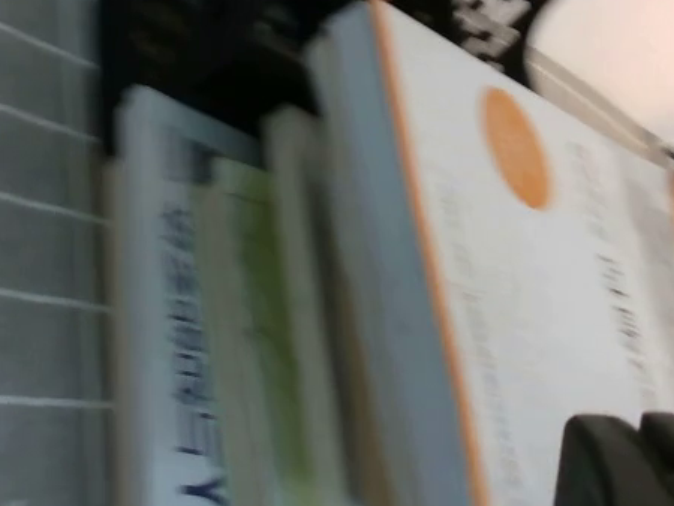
does the spot at pixel (x=333, y=231) exceed 0.7 meters in distance from the camera
Answer yes or no. Answer: no
How far is the spot at pixel (x=54, y=400) located from the spot at pixel (x=333, y=231)? Answer: approximately 0.119 meters
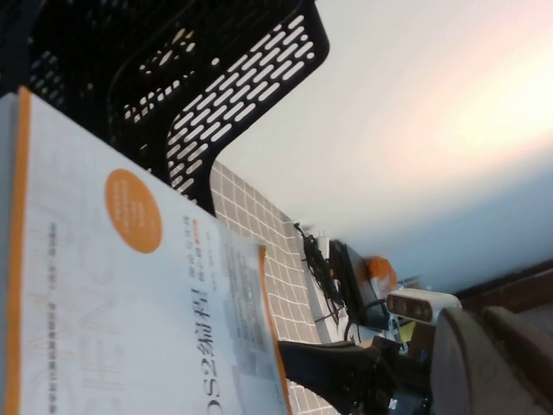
does the spot at pixel (x=342, y=118) exceed 2 meters in distance from the camera
Answer yes or no. Answer: no
How far is the spot at pixel (x=342, y=118) located from the spot at pixel (x=332, y=336)? Answer: approximately 0.571 meters
